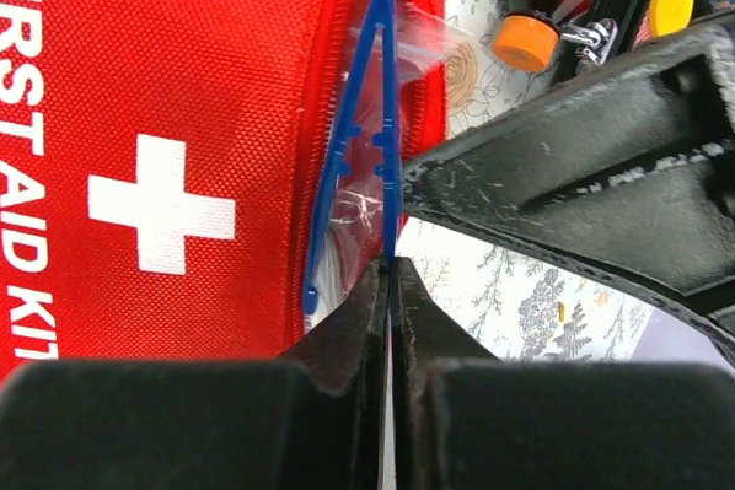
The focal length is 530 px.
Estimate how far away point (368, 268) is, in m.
0.13
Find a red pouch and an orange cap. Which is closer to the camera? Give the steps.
Red pouch: pixel (135, 26), depth ~ 11.9 cm
Orange cap: pixel (526, 38), depth ~ 25.4 cm
Compare the depths: 11.9 < 25.4
Answer: red pouch
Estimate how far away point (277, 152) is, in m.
0.13
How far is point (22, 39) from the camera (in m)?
0.12
